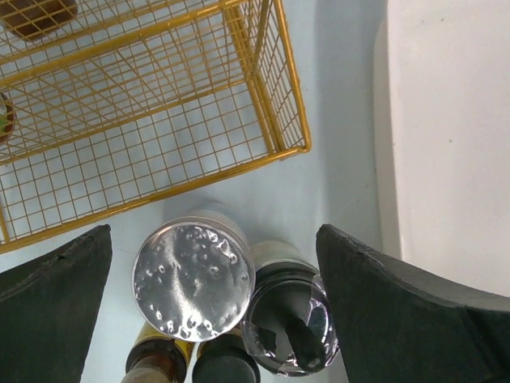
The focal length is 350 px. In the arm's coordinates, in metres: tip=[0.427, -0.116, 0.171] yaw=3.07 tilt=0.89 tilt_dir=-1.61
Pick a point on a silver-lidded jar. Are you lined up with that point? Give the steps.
Silver-lidded jar: pixel (193, 267)
Where the gripper would land if lowered vertically: (214, 231)
Gap right in the picture ≈ -0.010 m
Gap up in the picture ≈ -0.017 m
Picture right, in the arm's axes = (cos(yaw), sin(yaw)) = (cos(3.07), sin(3.07)) = (-0.997, 0.072)
Picture up, in the arm's axes = (-sin(yaw), cos(yaw)) = (-0.072, -0.997)
Move = gap right · picture right + gap up · picture up = -0.010 · (-0.997, 0.072) + (-0.017) · (-0.072, -0.997) = (0.011, 0.016) m
Goal = tip + move = (0.427, -0.116) + (0.011, 0.016) = (0.438, -0.100) m
Distance to move = √(0.011² + 0.016²) = 0.019 m
Lined up (within 0.02 m)? 0.019 < 0.02, so yes
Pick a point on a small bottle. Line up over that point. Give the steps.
Small bottle: pixel (158, 359)
Where the gripper would land if lowered vertically: (214, 231)
Gap right in the picture ≈ -0.034 m
Gap up in the picture ≈ -0.076 m
Picture right, in the arm's axes = (cos(yaw), sin(yaw)) = (cos(3.07), sin(3.07)) = (-0.997, 0.072)
Picture up, in the arm's axes = (-sin(yaw), cos(yaw)) = (-0.072, -0.997)
Move = gap right · picture right + gap up · picture up = -0.034 · (-0.997, 0.072) + (-0.076) · (-0.072, -0.997) = (0.039, 0.073) m
Goal = tip + move = (0.427, -0.116) + (0.039, 0.073) = (0.466, -0.043) m
Distance to move = √(0.039² + 0.073²) = 0.083 m
Lined up before moving (within 0.02 m)? 0.083 ≥ 0.02, so no
